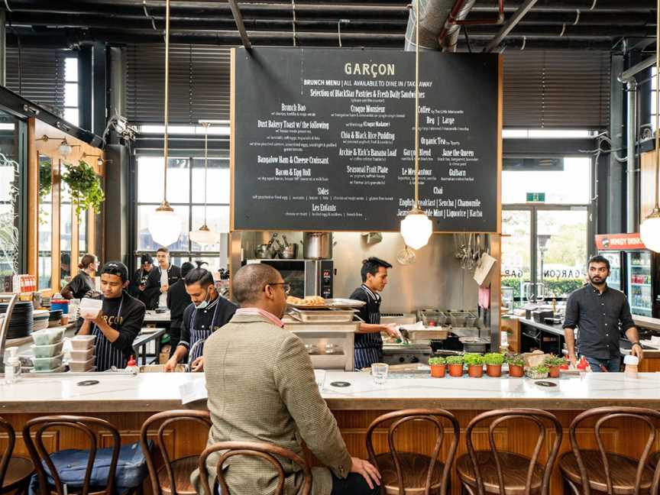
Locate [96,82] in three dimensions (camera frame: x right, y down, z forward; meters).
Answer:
(-3.61, -2.54, 7.63)

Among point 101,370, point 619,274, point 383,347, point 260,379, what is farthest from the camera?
point 619,274

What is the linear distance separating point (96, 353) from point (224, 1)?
164 inches

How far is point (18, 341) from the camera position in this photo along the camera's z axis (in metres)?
3.44

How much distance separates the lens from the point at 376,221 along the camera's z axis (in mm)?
3654

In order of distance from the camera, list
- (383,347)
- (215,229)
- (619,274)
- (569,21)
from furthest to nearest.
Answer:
(215,229) → (619,274) → (569,21) → (383,347)

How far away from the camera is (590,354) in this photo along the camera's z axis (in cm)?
452

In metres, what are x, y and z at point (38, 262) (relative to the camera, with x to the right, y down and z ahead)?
(-3.65, 0.19, 6.19)

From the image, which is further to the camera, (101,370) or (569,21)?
(569,21)

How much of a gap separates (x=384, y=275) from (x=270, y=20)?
3409 mm

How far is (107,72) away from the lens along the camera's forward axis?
767cm

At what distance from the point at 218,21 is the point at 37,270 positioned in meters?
3.69

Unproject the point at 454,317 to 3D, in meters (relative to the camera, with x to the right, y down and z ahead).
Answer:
(1.35, 0.75, 5.32)

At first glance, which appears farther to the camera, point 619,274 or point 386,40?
point 619,274

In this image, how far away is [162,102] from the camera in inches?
313

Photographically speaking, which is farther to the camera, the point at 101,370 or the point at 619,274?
the point at 619,274

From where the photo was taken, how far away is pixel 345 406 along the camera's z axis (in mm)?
2443

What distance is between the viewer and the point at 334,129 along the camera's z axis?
3662 mm

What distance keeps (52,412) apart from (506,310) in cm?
622

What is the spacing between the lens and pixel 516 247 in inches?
344

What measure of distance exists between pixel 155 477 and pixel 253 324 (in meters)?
0.86

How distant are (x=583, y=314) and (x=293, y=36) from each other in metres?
4.42

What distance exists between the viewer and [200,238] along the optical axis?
283 inches
